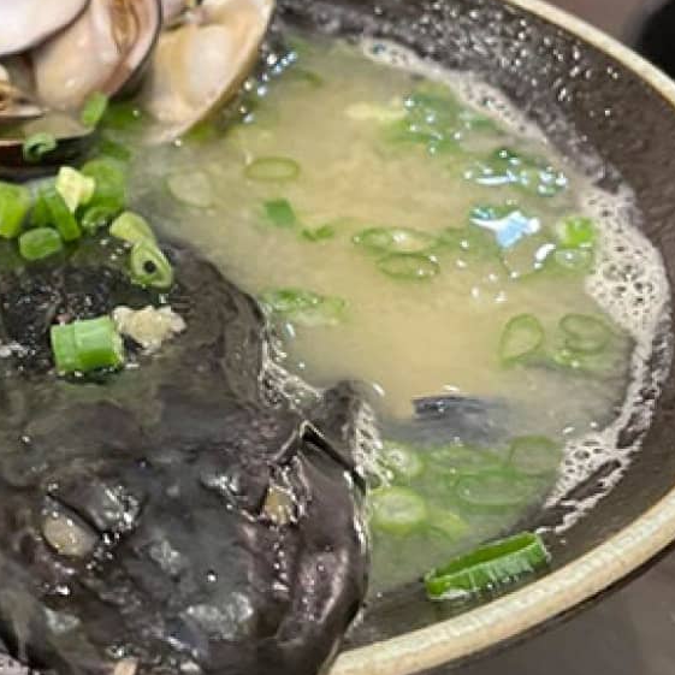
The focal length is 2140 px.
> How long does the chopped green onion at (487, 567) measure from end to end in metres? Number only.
0.016
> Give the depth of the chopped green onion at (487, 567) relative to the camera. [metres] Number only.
0.274
